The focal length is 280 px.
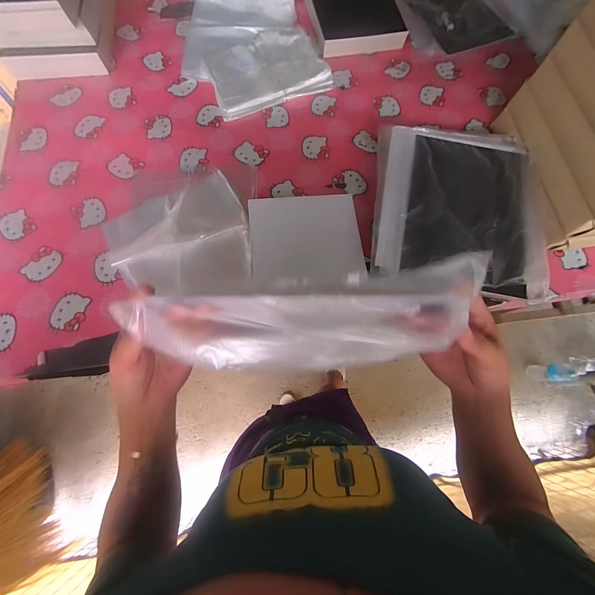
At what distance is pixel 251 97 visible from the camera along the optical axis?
2.638 ft

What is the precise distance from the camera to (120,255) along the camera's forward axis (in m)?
0.624

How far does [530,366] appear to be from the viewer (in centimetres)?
154.8

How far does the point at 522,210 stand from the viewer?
2.091 ft

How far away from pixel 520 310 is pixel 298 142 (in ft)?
4.663

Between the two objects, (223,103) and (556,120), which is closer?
(556,120)

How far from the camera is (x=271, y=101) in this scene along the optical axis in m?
0.809

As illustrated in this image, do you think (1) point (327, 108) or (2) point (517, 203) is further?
(1) point (327, 108)

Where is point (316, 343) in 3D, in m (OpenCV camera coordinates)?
(0.016, 0.038, 0.238)

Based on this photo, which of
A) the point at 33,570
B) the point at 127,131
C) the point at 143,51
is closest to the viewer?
the point at 127,131

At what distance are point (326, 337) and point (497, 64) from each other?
118.1 cm

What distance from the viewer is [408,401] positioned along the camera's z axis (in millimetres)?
1447

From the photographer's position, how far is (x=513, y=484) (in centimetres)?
34.7

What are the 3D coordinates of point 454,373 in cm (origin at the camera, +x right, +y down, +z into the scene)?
(16.7, 8.1, 30.1)

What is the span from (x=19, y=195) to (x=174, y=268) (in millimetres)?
466

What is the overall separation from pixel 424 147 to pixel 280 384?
3.864 feet

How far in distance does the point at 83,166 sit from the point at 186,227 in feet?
1.196

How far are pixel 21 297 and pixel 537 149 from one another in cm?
124.5

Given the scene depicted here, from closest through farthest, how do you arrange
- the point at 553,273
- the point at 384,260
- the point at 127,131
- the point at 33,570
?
the point at 384,260 → the point at 553,273 → the point at 127,131 → the point at 33,570

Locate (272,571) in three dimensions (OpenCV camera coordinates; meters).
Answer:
(-0.022, 0.247, 0.255)

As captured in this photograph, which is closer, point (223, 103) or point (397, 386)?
point (223, 103)

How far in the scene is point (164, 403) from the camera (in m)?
0.307

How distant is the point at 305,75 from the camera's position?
0.805 meters
